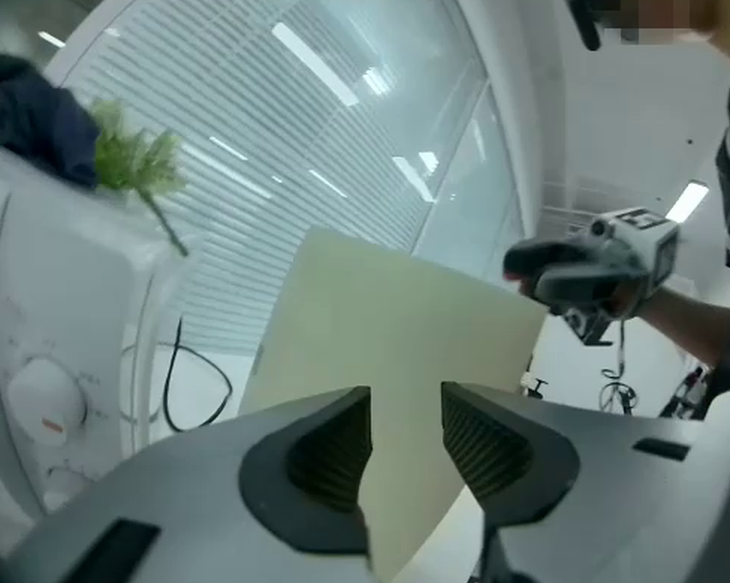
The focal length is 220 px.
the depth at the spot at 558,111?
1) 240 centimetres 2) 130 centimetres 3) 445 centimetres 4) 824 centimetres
2
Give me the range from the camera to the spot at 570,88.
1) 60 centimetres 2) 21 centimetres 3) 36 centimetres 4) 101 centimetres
4
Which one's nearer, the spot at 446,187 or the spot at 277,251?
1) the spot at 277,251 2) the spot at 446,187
1
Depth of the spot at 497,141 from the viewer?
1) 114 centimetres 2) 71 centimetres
1
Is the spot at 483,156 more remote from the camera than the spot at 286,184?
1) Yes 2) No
1
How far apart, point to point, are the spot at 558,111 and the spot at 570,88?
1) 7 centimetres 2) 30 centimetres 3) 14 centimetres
2
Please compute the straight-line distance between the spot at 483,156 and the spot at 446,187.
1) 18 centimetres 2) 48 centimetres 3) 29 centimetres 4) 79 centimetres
2
